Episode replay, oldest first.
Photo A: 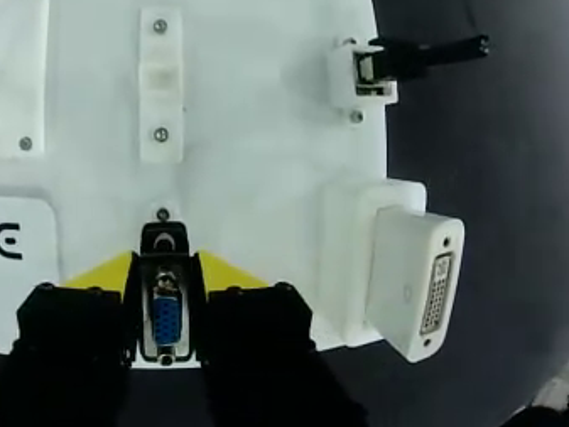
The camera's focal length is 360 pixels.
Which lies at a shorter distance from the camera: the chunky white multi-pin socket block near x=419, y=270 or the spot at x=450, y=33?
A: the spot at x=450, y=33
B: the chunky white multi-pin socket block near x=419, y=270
B
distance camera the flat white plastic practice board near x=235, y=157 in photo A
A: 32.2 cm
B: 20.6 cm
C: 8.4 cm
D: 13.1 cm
D
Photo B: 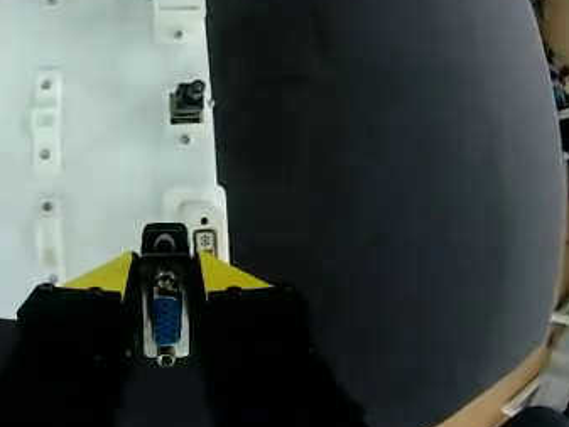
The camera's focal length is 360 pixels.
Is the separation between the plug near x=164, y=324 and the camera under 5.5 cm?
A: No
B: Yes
A
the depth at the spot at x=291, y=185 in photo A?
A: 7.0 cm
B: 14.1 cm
B
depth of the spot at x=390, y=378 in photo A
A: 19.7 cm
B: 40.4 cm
A
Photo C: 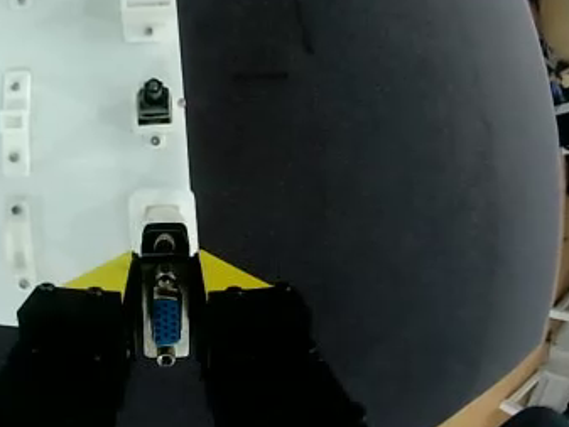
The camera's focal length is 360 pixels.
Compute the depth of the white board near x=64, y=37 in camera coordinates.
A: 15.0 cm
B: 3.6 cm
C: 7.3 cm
A
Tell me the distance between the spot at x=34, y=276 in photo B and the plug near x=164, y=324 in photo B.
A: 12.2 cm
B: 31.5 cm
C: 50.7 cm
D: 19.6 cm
A
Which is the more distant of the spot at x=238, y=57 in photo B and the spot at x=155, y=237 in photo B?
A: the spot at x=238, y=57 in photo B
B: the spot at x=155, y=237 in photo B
A
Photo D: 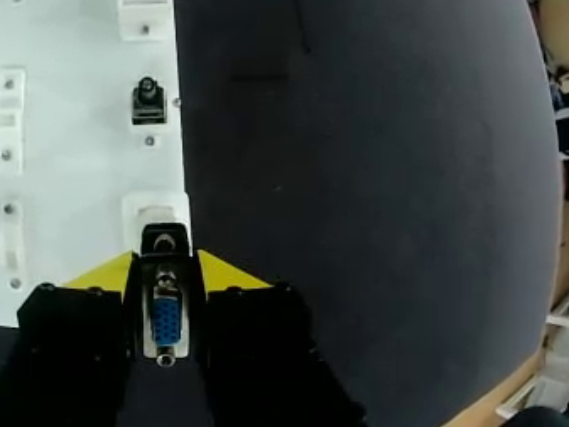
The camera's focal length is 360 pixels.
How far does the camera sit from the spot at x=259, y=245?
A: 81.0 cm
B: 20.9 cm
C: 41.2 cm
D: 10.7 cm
B
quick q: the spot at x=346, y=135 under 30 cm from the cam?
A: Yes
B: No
A
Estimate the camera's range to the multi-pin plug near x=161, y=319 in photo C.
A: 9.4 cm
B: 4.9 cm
A
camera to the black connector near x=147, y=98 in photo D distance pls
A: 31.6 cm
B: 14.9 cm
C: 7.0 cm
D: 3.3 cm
B
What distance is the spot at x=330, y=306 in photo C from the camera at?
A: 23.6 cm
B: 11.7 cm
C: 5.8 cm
A
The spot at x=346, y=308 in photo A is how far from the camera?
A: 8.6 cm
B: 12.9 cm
B
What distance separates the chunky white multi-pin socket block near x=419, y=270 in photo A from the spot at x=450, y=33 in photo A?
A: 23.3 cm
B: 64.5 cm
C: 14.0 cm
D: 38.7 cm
C
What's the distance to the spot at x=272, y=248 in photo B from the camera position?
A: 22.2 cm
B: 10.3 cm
A
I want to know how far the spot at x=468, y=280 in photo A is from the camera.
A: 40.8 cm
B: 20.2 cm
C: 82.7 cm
B
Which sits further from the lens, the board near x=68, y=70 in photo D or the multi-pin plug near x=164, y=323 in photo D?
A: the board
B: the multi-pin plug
A
